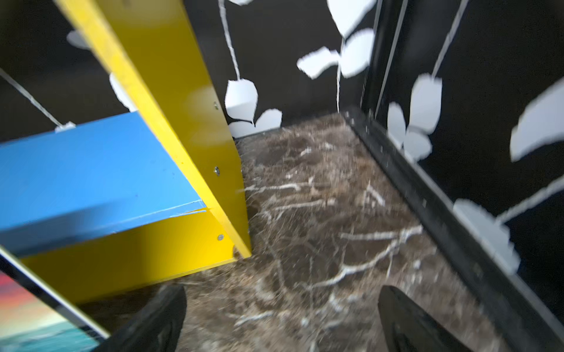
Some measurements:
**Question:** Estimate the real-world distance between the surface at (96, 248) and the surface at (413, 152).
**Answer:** 61.2 centimetres.

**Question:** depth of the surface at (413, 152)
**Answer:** 41.5 centimetres.

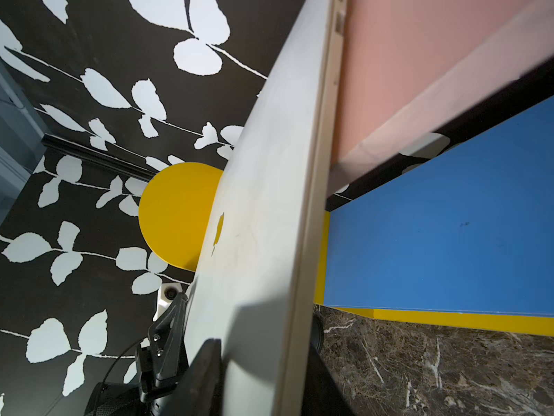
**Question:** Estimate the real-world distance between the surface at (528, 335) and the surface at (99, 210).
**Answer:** 96.9 centimetres.

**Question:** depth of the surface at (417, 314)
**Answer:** 45.6 centimetres.

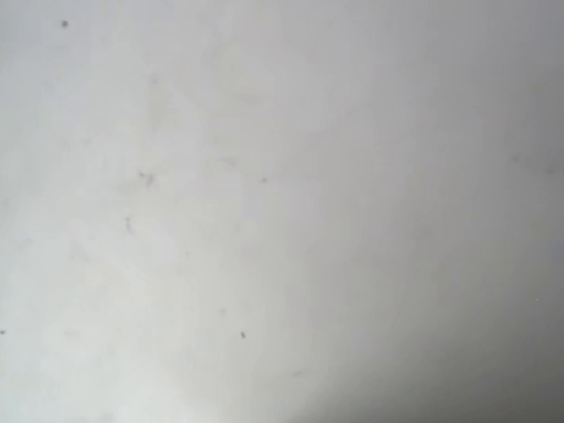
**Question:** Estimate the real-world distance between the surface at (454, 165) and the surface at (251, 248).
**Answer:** 3.8 centimetres.

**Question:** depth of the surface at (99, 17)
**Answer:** 9.1 centimetres.

